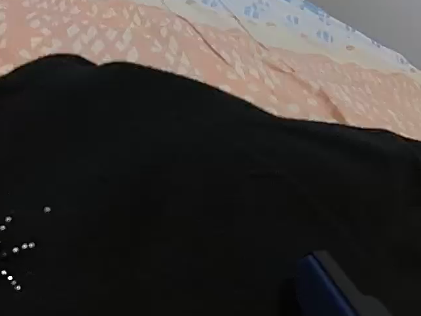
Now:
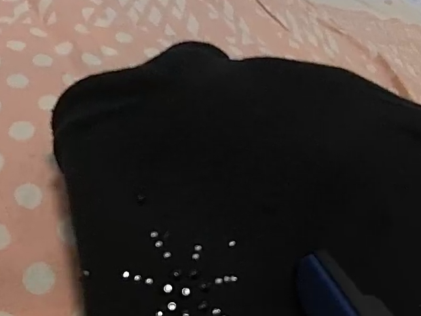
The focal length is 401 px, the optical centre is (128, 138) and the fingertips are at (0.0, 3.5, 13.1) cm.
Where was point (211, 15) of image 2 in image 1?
[153, 49]
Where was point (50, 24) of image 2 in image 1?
out of view
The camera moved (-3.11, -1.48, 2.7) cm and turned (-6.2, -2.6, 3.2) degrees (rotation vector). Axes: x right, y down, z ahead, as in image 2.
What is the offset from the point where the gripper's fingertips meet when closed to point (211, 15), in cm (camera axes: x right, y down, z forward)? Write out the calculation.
Same point in image 1: (153, 49)
Lens distortion: too large to triangulate
Depth by eye ≈ 26.6 cm
Right of the camera ≈ 5.8 cm
Down from the camera ≈ -8.6 cm
From the fingertips = (right, down, depth) - fingertips = (5.8, -8.6, 26.6) - (0.0, 3.5, 13.1) = (5.8, -12.1, 13.5) cm
If I closed now, would that point be between the fingertips? no
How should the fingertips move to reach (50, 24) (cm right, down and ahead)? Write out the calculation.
Same point in image 1: out of view, so can't triangulate
Depth by eye ≈ 21.1 cm
Right of the camera ≈ -4.3 cm
Down from the camera ≈ -6.3 cm
From the fingertips = (right, down, depth) - fingertips = (-4.3, -6.3, 21.1) - (0.0, 3.5, 13.1) = (-4.3, -9.8, 8.0) cm
If I closed now, would that point be between the fingertips? no
